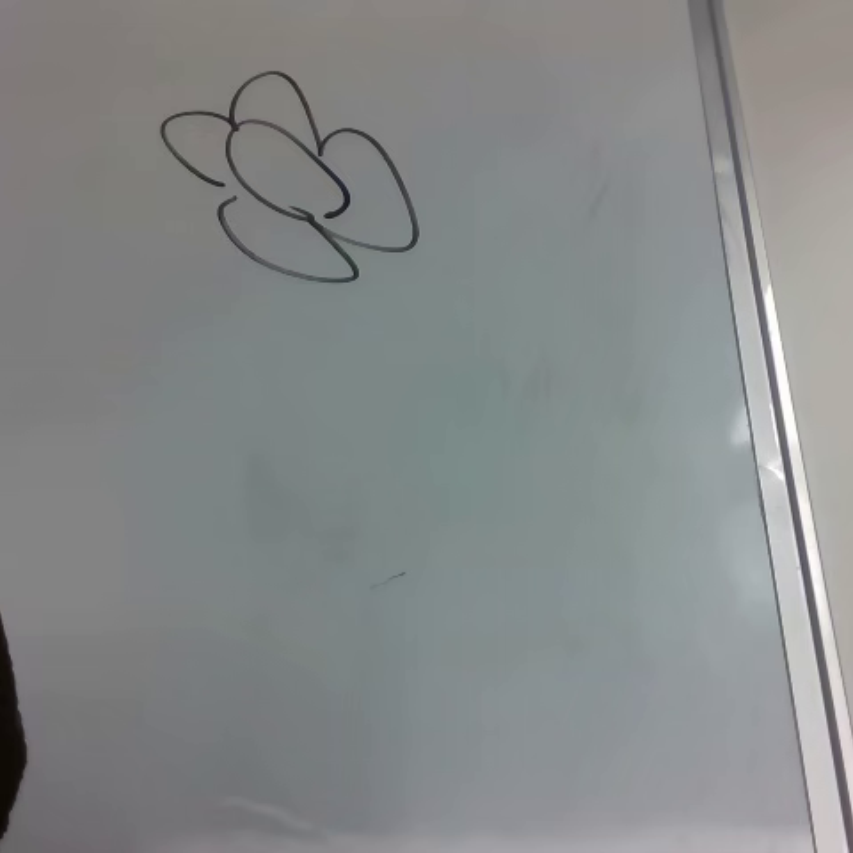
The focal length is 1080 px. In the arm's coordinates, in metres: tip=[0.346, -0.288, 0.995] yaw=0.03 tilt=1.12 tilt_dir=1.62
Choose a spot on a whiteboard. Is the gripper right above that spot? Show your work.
Whiteboard: pixel (379, 560)
Going straight down, the gripper lands: below the image
Gap right in the image ≈ -0.028 m
Gap up in the image ≈ 0.182 m
Image right, in the arm's axes = (cos(yaw), sin(yaw)) = (cos(0.03), sin(0.03)) = (1.000, 0.030)
Image up, in the arm's axes = (-sin(yaw), cos(yaw)) = (-0.030, 1.000)
Move = gap right * image right + gap up * image up = -0.028 * (1.000, 0.030) + 0.182 * (-0.030, 1.000) = (-0.033, 0.181) m
New position = tip + move = (0.346, -0.288) + (-0.033, 0.181) = (0.313, -0.107) m
Length of the move = sqrt((-0.033)^2 + 0.181^2) = 0.184 m
Lined up (within 0.02 m)? 0.184 >= 0.02, so no
